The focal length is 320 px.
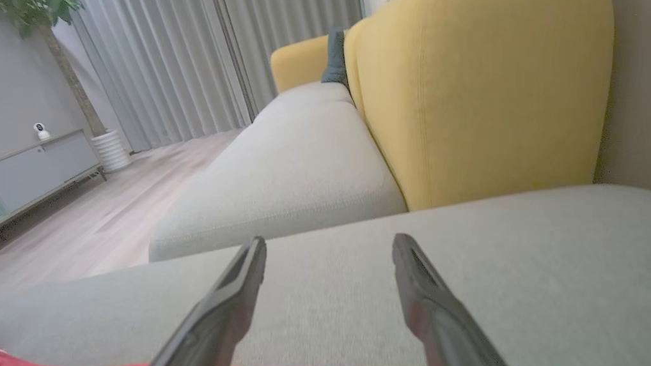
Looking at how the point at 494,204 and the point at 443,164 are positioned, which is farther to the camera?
the point at 443,164

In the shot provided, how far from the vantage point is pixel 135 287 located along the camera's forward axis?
41.2 cm

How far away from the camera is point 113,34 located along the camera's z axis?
348.3 cm

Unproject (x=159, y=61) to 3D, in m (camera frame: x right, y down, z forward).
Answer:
(-1.822, -1.327, 3.590)

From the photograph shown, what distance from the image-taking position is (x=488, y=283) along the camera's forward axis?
0.901ft

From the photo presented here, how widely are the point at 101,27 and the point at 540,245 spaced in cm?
442.5

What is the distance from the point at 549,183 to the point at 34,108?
3700 mm

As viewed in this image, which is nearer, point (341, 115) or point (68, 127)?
point (341, 115)

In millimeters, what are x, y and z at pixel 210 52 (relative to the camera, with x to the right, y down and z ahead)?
(-1248, -1401, 3562)

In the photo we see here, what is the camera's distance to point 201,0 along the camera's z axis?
3.386 meters

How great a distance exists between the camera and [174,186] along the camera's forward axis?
2202mm

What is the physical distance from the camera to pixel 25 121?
8.601ft

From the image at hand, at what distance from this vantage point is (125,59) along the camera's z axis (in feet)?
11.720

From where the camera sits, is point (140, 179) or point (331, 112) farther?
point (140, 179)

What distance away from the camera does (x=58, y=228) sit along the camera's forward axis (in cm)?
196.4

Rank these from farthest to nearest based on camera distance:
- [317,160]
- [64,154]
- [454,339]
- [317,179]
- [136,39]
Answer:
[136,39] > [64,154] > [317,160] > [317,179] > [454,339]

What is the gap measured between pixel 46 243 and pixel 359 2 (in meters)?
3.366

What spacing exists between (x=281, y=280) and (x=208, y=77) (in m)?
3.762

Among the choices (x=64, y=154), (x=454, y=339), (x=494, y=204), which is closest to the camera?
(x=454, y=339)

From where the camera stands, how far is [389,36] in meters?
0.591

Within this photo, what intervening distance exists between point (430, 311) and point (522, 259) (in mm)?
278

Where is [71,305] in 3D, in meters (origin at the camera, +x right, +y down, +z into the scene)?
(-0.352, 0.168, 0.410)

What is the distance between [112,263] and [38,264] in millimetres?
572
